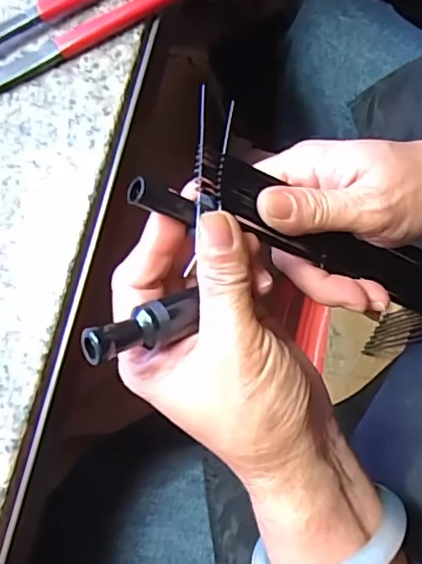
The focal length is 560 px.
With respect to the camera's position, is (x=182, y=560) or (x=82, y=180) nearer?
(x=82, y=180)

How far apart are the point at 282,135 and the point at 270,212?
0.397m

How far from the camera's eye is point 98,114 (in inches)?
12.75

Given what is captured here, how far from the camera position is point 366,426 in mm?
368

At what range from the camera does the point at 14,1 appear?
34.1cm

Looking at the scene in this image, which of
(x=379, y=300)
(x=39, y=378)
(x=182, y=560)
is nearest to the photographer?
(x=379, y=300)

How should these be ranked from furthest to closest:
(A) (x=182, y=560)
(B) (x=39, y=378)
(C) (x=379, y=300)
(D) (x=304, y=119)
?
(D) (x=304, y=119) > (A) (x=182, y=560) > (B) (x=39, y=378) > (C) (x=379, y=300)

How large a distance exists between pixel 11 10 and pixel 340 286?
26.4 centimetres

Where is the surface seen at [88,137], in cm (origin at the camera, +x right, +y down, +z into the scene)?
(-7.0, -8.4, 32.3)

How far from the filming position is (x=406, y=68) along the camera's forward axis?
1.467ft

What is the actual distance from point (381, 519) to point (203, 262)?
0.133 meters

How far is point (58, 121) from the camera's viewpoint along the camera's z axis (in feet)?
1.067

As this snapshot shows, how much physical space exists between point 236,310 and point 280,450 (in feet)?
0.183

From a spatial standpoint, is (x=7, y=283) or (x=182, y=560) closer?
(x=7, y=283)

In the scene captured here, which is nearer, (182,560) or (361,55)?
(182,560)

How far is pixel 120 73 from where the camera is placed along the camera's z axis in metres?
0.326

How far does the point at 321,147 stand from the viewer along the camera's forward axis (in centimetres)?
24.9

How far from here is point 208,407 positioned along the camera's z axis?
211 mm

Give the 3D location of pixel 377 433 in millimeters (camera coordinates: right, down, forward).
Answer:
(105, 95, 353)

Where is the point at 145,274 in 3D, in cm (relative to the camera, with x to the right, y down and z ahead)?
(-2.5, -0.3, 22.4)

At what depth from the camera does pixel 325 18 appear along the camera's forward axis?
475 millimetres

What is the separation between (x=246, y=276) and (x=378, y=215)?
67 mm

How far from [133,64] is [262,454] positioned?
0.773 feet
